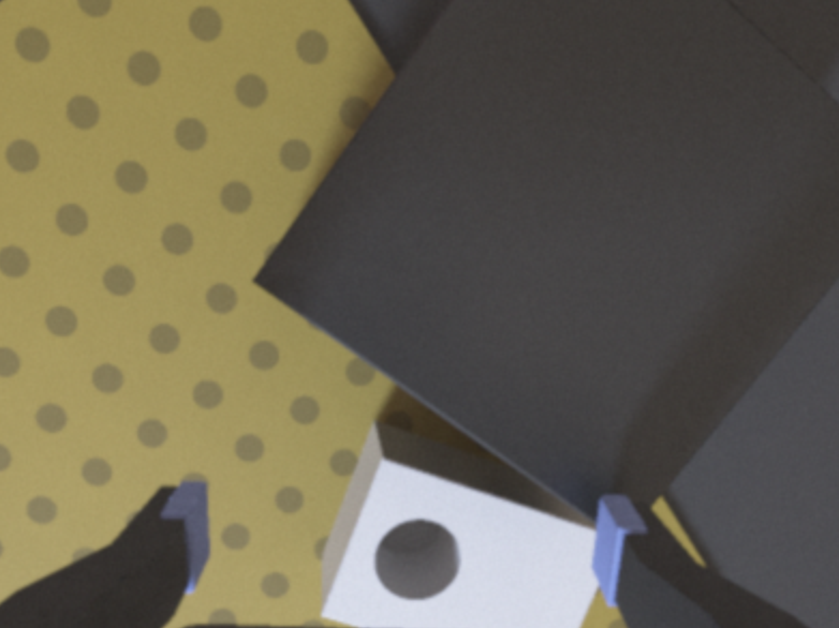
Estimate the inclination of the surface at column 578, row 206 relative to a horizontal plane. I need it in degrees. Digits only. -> 0
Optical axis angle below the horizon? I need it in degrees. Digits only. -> 80
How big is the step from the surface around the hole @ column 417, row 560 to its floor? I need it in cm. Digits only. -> 3.1
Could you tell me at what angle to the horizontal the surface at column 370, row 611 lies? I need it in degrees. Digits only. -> 0
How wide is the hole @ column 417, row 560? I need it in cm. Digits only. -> 2.4
